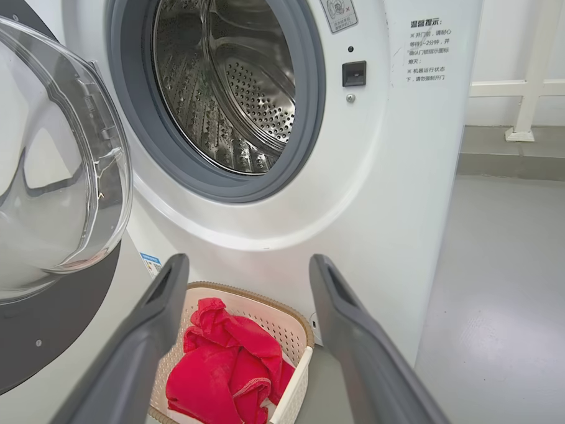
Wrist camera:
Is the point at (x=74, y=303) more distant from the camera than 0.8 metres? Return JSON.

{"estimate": false}

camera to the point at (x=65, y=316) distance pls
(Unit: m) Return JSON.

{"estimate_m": 0.357}

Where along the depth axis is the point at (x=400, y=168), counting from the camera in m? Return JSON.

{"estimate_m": 0.345}

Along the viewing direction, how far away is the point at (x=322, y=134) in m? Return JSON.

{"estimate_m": 0.386}

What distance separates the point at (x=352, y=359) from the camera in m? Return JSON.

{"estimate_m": 0.070}

